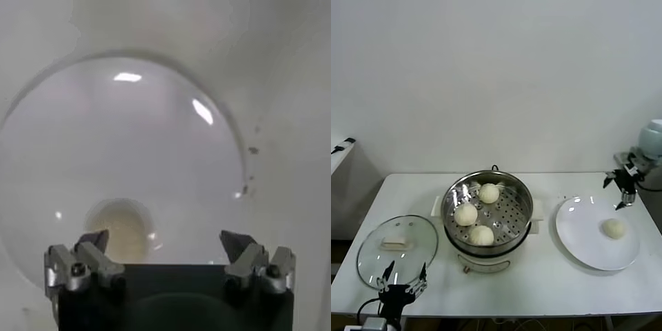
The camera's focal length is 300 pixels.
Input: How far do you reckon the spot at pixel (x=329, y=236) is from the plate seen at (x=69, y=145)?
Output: Roughly 38.0 cm in a straight line.
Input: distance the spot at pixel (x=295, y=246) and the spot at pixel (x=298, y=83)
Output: About 22.4 cm.
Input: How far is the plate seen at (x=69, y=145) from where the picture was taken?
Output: I'd say 35.3 cm.
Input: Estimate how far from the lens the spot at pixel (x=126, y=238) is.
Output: That's 36.7 cm.
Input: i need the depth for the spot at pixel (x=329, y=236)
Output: Roughly 42.7 cm.
